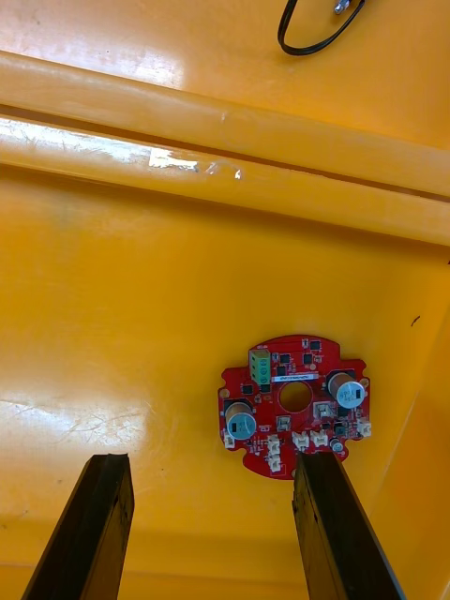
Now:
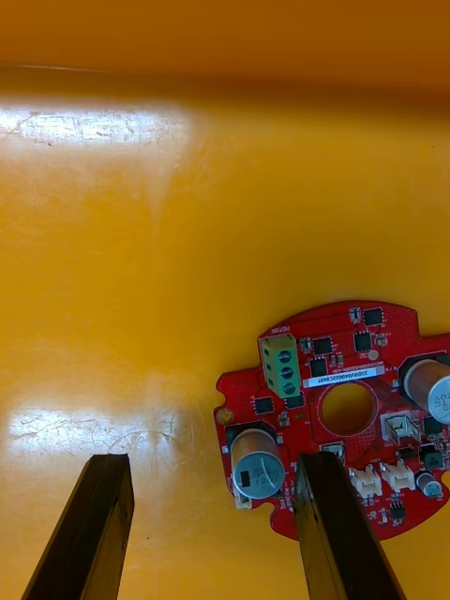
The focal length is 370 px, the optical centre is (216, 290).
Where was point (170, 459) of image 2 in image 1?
[186, 418]
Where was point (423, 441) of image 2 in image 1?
[336, 420]
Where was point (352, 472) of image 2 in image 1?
[293, 434]
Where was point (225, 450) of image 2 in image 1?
[222, 414]
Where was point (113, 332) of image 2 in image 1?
[166, 337]
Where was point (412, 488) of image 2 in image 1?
[326, 445]
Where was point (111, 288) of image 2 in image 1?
[170, 312]
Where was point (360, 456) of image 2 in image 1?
[299, 425]
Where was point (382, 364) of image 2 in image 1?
[317, 372]
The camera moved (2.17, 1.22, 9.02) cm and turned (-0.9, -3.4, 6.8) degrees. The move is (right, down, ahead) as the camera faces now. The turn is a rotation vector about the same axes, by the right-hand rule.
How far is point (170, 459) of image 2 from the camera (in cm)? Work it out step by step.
Match in image 1: (186, 418)
Lens distortion: small
With the camera's turn undone = (186, 418) rotated by (0.9, 3.4, -6.8) degrees = (223, 413)
Shift in x = 223 − 170 = 53 px
Pixels from centre = 223 − 216 = 7 px
Depth = (focal length × move right − pixels from centre × move ahead) ÷ shift = (370 × 2.17 − 7 × 9.02) ÷ 53 = (802.9 − 63.14) ÷ 53 = 739.76 ÷ 53 = 14.0 cm
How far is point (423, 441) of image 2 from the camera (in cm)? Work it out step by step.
Match in image 1: (336, 420)
Lens distortion: small
With the camera's turn undone = (336, 420) rotated by (0.9, 3.4, -6.8) degrees = (375, 400)
Shift in x = 375 − 423 = -48 px
Pixels from centre = 375 − 216 = 159 px
Depth = (focal length × move right − pixels from centre × move ahead) ÷ shift = (370 × 2.17 − 159 × 9.02) ÷ (-48) = (802.9 − 1434.18) ÷ (-48) = -631.28 ÷ (-48) = 13.2 cm
